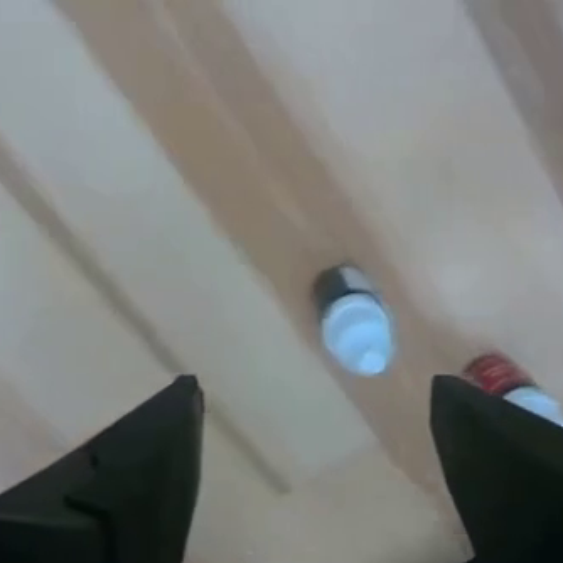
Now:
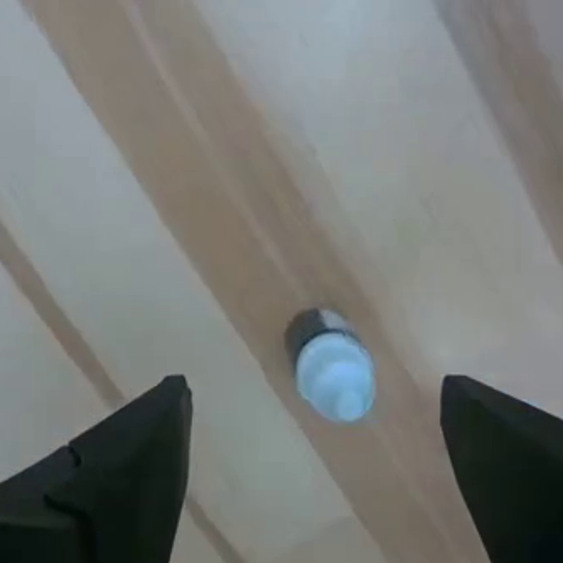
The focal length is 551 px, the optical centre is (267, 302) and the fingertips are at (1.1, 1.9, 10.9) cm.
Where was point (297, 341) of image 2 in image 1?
[321, 296]
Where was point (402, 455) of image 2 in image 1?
[420, 393]
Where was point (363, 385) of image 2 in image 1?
[383, 342]
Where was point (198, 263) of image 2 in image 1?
[227, 231]
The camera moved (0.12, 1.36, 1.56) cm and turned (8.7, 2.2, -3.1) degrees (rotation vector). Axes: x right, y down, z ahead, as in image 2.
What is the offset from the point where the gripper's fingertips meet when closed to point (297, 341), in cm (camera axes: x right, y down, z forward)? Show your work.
Match in image 1: (321, 296)
Lens distortion: small
Corrected for the turn = (321, 296) rotated by (-8.7, -2.2, 3.1) degrees = (298, 382)
Parallax in y = 382 - 341 = 41 px
Pixels from centre = 382 - 302 = 80 px
Depth = (focal length * move down - pixels from centre * move ahead) / parallax = (551 * 1.36 - 80 * 1.56) / 41 = (749.36 - 124.8) / 41 = 624.56 / 41 = 15.2 cm
Right of the camera = (x - centre x) * depth / focal length = (297 - 267) * 15.2 / 551 = 0.8 cm
Down from the camera = (y - centre y) * depth / focal length = (341 - 302) * 15.2 / 551 = 1.1 cm
From the fingertips = (right, down, depth) - fingertips = (0.8, 1.1, 15.2) - (1.1, 1.9, 10.9) = (-0.3, -0.8, 4.3) cm
Between the fingers? no
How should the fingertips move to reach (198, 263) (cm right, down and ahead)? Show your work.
Match in image 1: (227, 231)
Lens distortion: small
Corrected for the turn = (227, 231) rotated by (-8.7, -2.2, 3.1) degrees = (208, 312)
Parallax in y = 312 - 263 = 49 px
Pixels from centre = 312 - 302 = 10 px
Depth = (focal length * move down - pixels from centre * move ahead) / parallax = (551 * 1.36 - 10 * 1.56) / 49 = (749.36 - 15.6) / 49 = 733.76 / 49 = 15.0 cm
Right of the camera = (x - centre x) * depth / focal length = (198 - 267) * 15.0 / 551 = -1.9 cm
Down from the camera = (y - centre y) * depth / focal length = (263 - 302) * 15.0 / 551 = -1.1 cm
From the fingertips = (right, down, depth) - fingertips = (-1.9, -1.1, 15.0) - (1.1, 1.9, 10.9) = (-3.0, -3.0, 4.1) cm
Between the fingers? no
